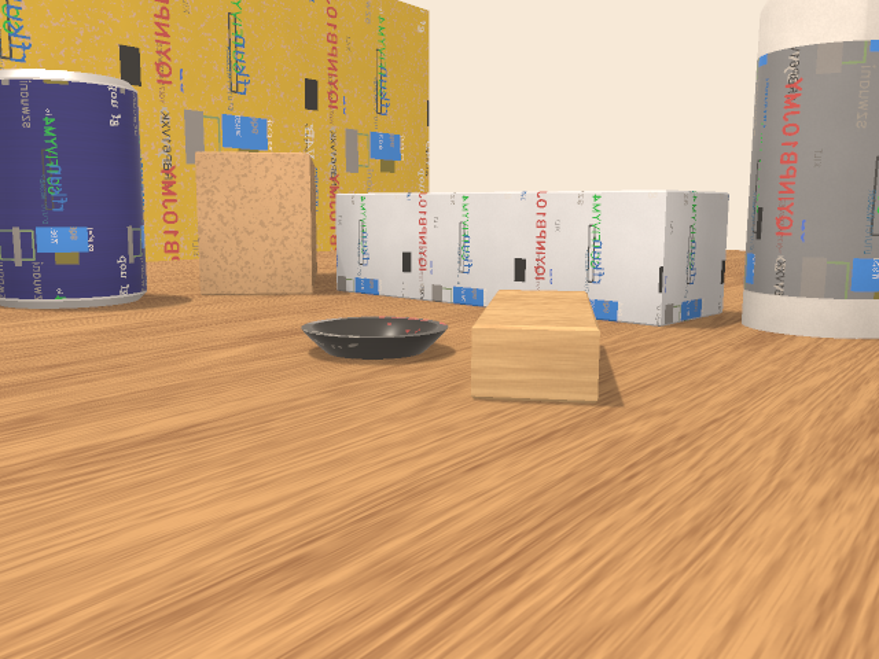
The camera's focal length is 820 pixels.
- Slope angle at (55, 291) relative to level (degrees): 90°
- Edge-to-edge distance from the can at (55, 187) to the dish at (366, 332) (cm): 15.8 cm
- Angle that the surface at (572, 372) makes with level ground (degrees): 90°
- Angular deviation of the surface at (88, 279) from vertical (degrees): 0°
